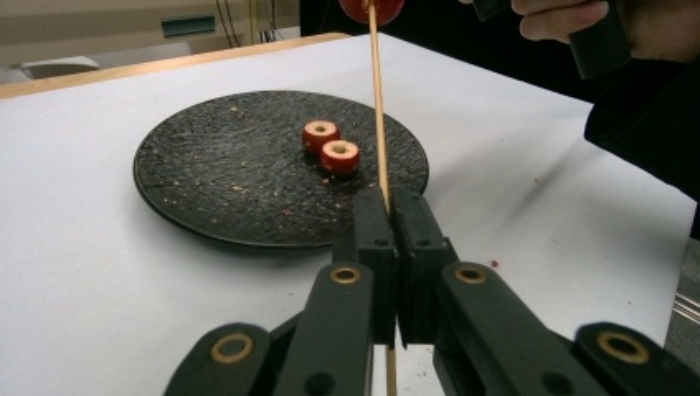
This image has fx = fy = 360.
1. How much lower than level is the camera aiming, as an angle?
38 degrees
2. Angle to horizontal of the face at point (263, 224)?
16 degrees
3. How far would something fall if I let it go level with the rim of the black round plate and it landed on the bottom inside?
1.4 cm
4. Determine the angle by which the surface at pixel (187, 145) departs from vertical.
75 degrees
